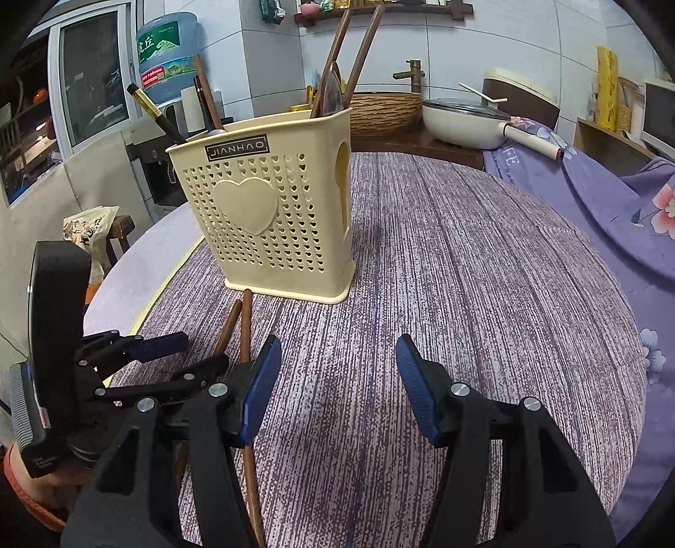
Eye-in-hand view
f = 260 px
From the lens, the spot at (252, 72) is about 0.718 m away.
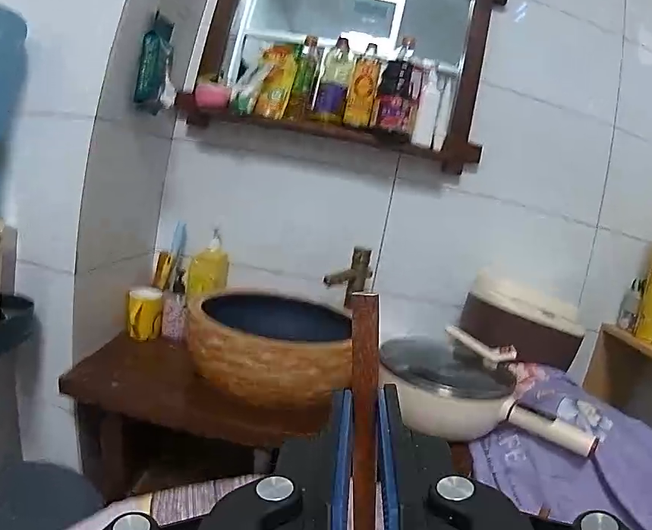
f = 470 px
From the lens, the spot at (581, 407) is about 0.757 m away.
